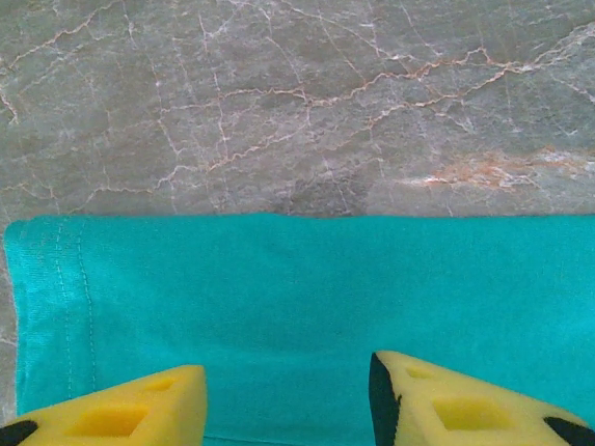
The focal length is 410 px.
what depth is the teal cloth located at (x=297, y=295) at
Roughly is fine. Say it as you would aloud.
one hundred sixteen millimetres
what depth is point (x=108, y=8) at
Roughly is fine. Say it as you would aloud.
one hundred twenty-eight millimetres
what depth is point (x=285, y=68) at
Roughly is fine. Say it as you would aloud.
one hundred twenty-six millimetres
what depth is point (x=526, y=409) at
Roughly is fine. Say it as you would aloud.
sixty-seven millimetres
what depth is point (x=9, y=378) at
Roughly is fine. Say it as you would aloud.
one hundred thirty-two millimetres
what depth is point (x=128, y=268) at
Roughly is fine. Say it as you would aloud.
one hundred fourteen millimetres
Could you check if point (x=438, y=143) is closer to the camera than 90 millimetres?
no
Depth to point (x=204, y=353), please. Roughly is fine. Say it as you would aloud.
one hundred nineteen millimetres
